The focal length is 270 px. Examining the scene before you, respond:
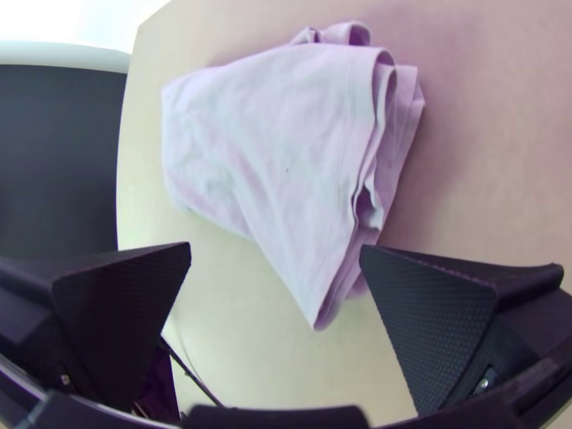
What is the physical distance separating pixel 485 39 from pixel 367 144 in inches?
4.81

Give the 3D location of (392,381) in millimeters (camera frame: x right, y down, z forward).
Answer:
(97, 155, 201)

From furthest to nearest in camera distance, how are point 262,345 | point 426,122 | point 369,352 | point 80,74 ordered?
point 80,74 > point 262,345 > point 369,352 > point 426,122

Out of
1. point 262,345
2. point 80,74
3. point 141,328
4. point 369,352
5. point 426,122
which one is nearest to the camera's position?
point 141,328

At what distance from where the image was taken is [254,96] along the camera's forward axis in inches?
7.84

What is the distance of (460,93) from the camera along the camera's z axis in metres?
0.143

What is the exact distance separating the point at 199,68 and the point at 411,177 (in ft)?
1.051

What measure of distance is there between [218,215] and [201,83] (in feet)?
0.462

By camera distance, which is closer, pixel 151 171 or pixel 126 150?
pixel 151 171

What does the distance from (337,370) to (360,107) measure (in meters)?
0.240

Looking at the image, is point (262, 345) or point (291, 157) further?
point (262, 345)

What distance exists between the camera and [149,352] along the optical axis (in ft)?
0.242

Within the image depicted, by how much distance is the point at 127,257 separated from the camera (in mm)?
67

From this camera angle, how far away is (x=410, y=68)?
0.148m

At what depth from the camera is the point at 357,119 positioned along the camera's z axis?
150 mm

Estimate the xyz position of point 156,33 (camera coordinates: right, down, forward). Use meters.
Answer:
(-0.276, -0.378, 0.439)

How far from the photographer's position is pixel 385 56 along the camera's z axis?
0.136m

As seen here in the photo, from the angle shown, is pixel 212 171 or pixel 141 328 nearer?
pixel 141 328

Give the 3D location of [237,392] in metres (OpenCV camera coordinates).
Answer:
(-0.075, 0.297, 0.375)

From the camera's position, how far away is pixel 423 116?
0.540 feet

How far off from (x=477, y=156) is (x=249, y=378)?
1.254 feet

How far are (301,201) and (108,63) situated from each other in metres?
1.434

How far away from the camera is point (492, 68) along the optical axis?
0.122 m
